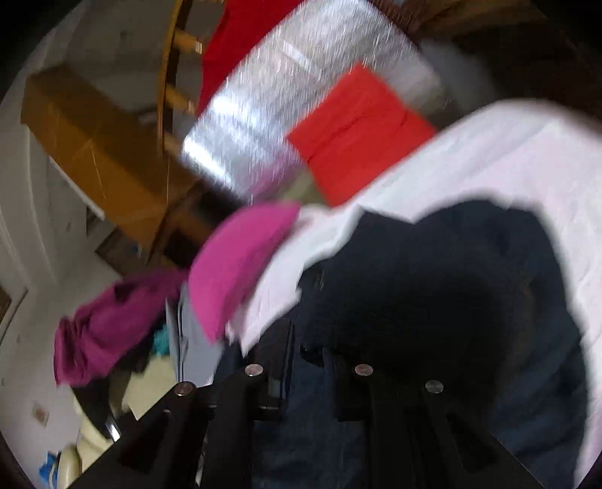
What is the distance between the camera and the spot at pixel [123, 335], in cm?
Around 58cm
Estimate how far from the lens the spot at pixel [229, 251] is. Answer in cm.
Around 55cm
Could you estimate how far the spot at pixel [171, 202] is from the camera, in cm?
Around 81cm
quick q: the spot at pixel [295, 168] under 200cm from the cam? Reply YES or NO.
YES
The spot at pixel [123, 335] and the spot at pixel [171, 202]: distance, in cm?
Around 55cm
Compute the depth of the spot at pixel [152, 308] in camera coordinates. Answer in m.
Around 0.70m
